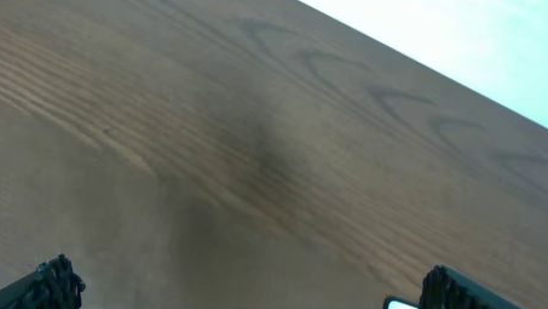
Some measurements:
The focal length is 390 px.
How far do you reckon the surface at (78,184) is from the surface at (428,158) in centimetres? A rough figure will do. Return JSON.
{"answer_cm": 42}

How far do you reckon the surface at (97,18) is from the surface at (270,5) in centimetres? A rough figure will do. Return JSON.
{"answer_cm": 24}

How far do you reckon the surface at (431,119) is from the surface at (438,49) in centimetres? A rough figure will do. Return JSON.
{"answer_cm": 11}

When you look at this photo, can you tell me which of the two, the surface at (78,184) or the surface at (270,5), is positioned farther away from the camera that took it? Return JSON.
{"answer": "surface at (270,5)"}

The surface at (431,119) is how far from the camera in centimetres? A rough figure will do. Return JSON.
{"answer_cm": 56}

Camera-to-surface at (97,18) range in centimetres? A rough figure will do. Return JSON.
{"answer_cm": 46}

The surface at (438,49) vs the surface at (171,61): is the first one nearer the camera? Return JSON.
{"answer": false}

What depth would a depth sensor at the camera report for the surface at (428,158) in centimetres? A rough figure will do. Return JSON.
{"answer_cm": 53}

